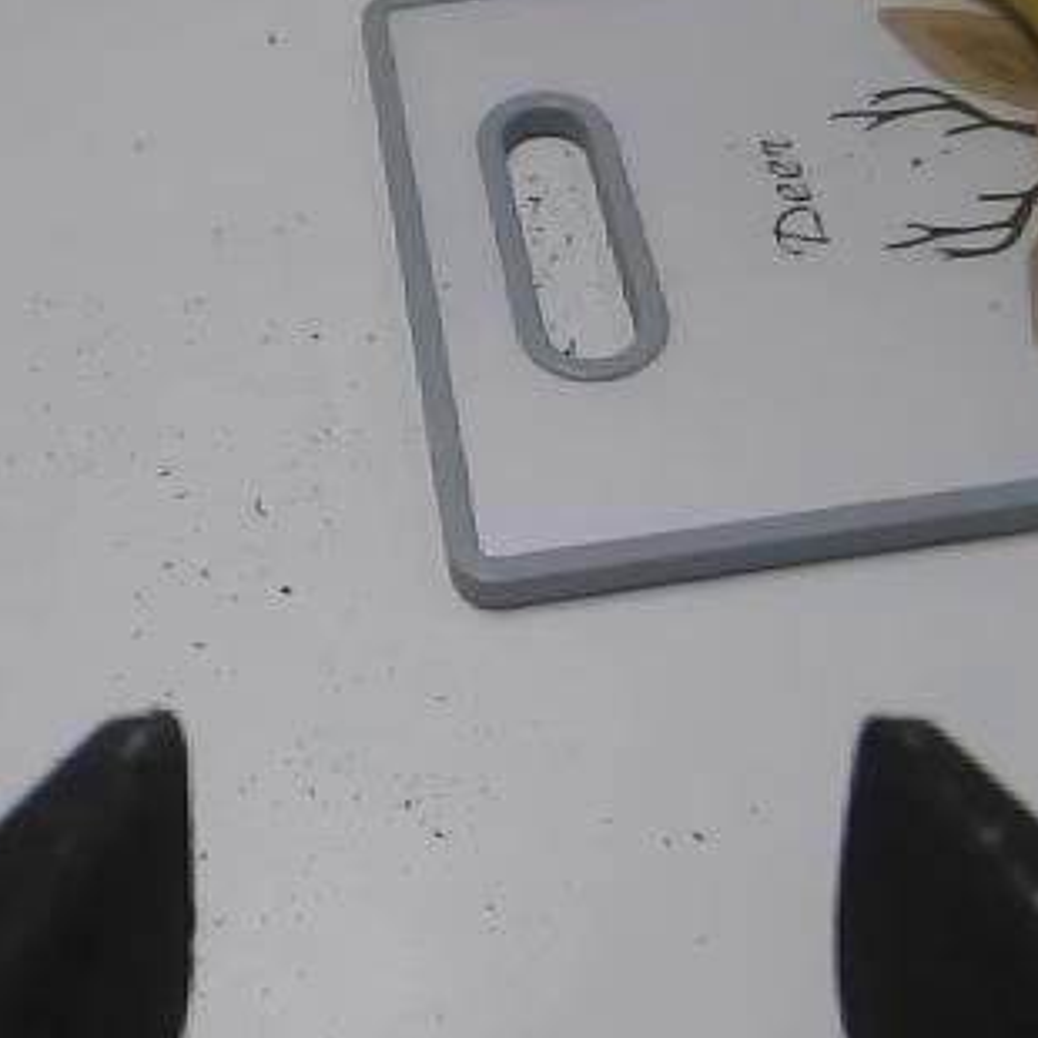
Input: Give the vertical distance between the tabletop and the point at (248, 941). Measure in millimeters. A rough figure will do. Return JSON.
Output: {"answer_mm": 0}
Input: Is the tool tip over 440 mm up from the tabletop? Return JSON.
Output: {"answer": false}
